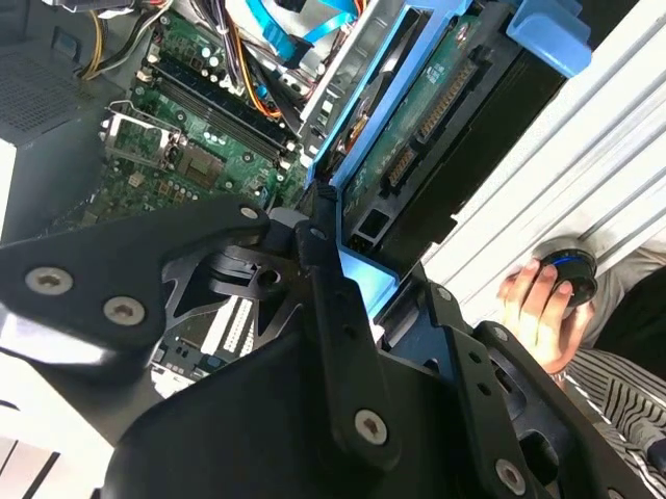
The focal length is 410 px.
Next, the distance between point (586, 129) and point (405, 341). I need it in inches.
That's roughly 14.8 inches.

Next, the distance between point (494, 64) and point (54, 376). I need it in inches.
That's roughly 4.4 inches.

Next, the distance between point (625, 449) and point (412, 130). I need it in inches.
That's roughly 30.9 inches.

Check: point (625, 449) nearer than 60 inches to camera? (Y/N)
Y

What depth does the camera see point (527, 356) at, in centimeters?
Estimated at 11.3 centimeters.

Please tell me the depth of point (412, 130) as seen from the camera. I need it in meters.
I'd estimate 0.115 meters.

